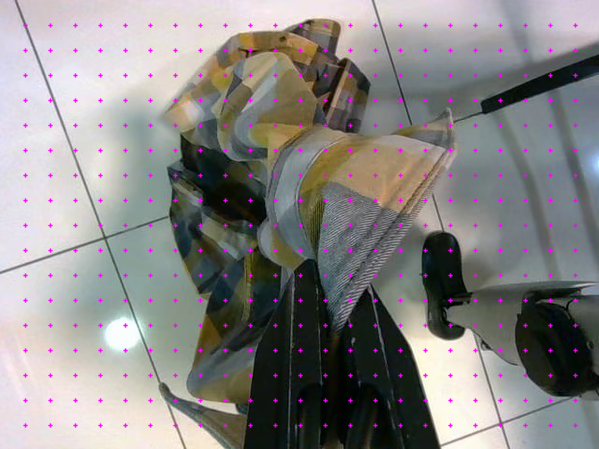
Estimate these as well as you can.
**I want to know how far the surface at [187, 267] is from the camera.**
655mm

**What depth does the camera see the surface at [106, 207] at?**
663mm

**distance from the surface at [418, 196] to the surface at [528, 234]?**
747mm

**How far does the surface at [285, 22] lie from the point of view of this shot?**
662mm

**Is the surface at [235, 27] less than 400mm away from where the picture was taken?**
no

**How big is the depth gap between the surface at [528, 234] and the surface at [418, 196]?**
631mm

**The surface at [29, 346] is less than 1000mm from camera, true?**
yes

